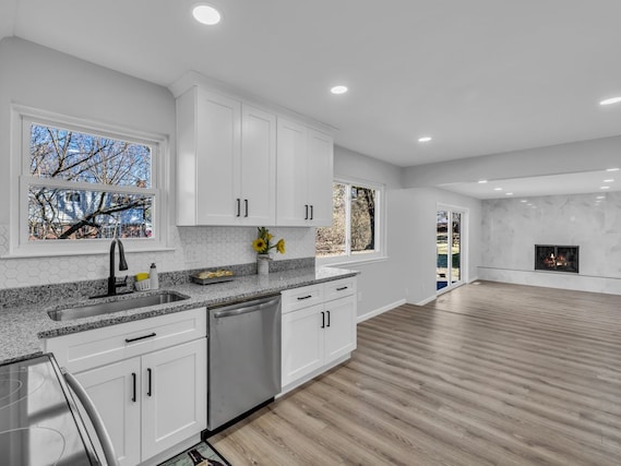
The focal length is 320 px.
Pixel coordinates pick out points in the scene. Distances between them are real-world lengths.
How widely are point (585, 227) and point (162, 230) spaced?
9588 millimetres

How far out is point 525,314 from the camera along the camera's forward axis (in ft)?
18.1

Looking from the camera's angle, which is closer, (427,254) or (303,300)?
(303,300)

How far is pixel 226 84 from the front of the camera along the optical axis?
2436 millimetres

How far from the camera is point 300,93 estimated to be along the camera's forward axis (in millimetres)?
2636

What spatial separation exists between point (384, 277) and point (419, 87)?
10.6 feet

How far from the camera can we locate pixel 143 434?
5.61ft

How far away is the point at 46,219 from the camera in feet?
6.55

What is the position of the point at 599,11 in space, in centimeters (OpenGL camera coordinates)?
(146, 112, -169)

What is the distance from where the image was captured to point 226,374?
6.86 feet

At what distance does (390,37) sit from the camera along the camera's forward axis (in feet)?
6.23

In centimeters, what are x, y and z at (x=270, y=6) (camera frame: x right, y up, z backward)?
(-21, 115, -162)

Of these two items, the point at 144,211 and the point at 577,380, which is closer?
the point at 144,211

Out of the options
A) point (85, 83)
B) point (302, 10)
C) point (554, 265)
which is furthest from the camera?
point (554, 265)

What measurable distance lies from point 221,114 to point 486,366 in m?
3.45

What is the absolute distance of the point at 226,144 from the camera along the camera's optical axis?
8.17ft

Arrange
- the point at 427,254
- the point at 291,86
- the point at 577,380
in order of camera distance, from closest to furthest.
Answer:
the point at 291,86
the point at 577,380
the point at 427,254

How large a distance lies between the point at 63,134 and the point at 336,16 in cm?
190

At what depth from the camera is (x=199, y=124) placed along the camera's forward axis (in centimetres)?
232

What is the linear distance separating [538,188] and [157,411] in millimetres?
8204

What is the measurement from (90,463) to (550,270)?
403 inches

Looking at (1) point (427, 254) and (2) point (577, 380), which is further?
(1) point (427, 254)

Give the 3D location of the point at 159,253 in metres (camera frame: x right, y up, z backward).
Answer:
(-1.16, -0.16, -2.40)
